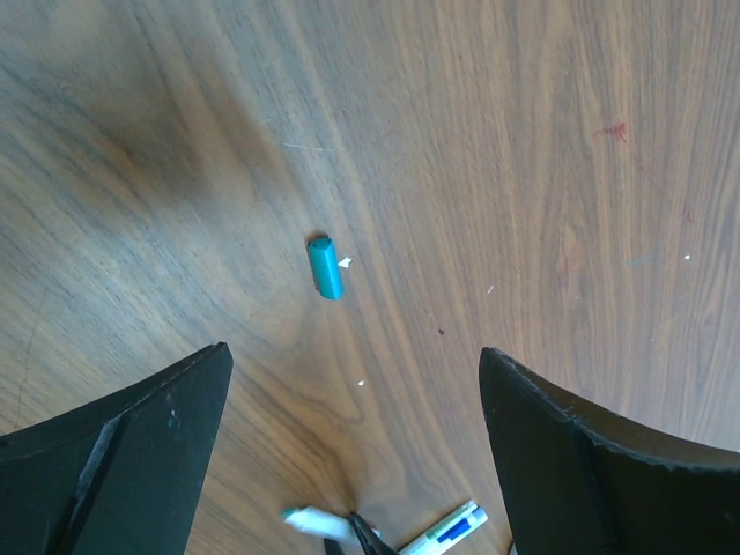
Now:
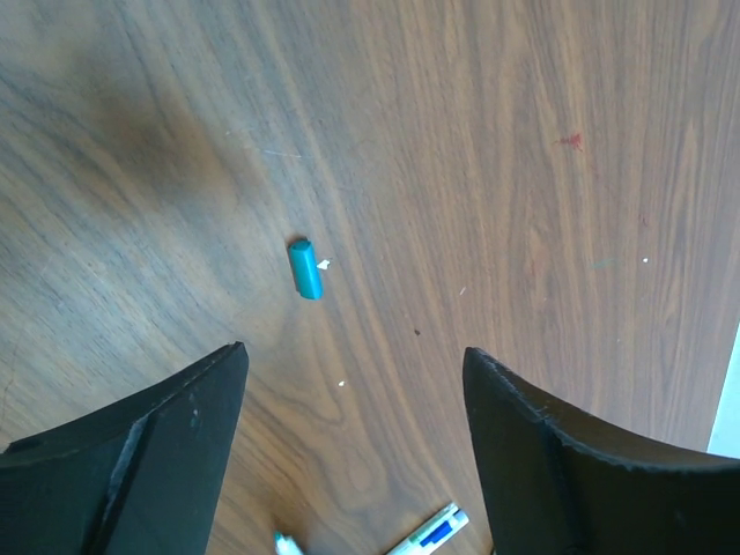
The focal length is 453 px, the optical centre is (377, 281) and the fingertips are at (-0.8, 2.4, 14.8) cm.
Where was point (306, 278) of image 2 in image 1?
[325, 277]
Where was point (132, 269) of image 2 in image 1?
[145, 268]
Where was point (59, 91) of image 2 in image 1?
[66, 82]
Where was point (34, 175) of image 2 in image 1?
[41, 170]
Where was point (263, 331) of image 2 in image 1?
[280, 330]
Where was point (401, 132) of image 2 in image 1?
[431, 122]
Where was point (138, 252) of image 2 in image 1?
[151, 250]
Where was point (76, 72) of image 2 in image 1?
[84, 61]
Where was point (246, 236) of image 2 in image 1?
[264, 233]
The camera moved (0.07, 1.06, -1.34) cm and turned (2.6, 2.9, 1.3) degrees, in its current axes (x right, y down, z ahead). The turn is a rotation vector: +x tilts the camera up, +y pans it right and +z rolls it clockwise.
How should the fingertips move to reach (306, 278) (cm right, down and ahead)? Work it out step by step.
Same point in image 1: (325, 277)
Lens distortion: small
Without the rotation = (325, 277) rotated by (-2.6, -2.9, -1.3) degrees = (302, 299)
Parallax in y = 299 - 278 = 21 px
Pixels from centre = 299 - 281 = 18 px
Depth = (focal length * move down - pixels from centre * move ahead) / parallax = (453 * 1.06 - 18 * (-1.34)) / 21 = (480.18 - (-24.12)) / 21 = 504.3 / 21 = 24.0 cm
Right of the camera = (x - centre x) * depth / focal length = (306 - 377) * 24.0 / 453 = -3.8 cm
Down from the camera = (y - centre y) * depth / focal length = (278 - 281) * 24.0 / 453 = -0.2 cm
Offset = (right, down, depth) - fingertips = (-3.8, -0.2, 24.0) - (-0.8, 2.4, 14.8) = (-3.0, -2.6, 9.2) cm
Between the fingers? no
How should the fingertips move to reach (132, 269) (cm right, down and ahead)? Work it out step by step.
Same point in image 1: (145, 268)
Lens distortion: small
Without the rotation = (145, 268) rotated by (-2.6, -2.9, -1.3) degrees = (115, 294)
Parallax in y = 294 - 269 = 25 px
Pixels from centre = 294 - 281 = 13 px
Depth = (focal length * move down - pixels from centre * move ahead) / parallax = (453 * 1.06 - 13 * (-1.34)) / 25 = (480.18 - (-17.42)) / 25 = 497.6 / 25 = 19.9 cm
Right of the camera = (x - centre x) * depth / focal length = (132 - 377) * 19.9 / 453 = -10.8 cm
Down from the camera = (y - centre y) * depth / focal length = (269 - 281) * 19.9 / 453 = -0.5 cm
Offset = (right, down, depth) - fingertips = (-10.8, -0.5, 19.9) - (-0.8, 2.4, 14.8) = (-10.0, -2.9, 5.1) cm
Between the fingers? no
